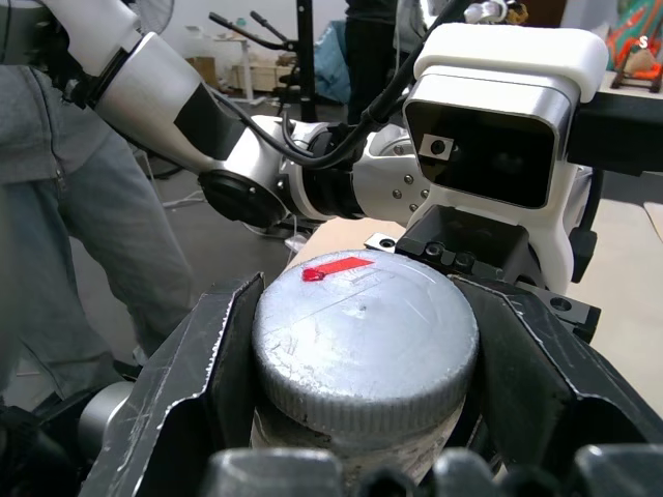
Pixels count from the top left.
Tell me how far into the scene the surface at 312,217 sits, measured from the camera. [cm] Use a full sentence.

The surface at 312,217 appears at a camera distance of 30 cm.

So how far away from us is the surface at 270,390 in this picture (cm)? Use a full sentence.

In this image, the depth of the surface at 270,390 is roughly 7 cm.

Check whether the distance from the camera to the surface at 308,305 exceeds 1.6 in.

Yes.

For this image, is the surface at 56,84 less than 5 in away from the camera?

No.

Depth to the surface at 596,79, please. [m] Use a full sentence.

The surface at 596,79 sits 0.10 m from the camera.

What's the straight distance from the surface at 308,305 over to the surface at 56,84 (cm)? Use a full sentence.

In the real scene, the surface at 308,305 and the surface at 56,84 are separated by 27 cm, point to point.

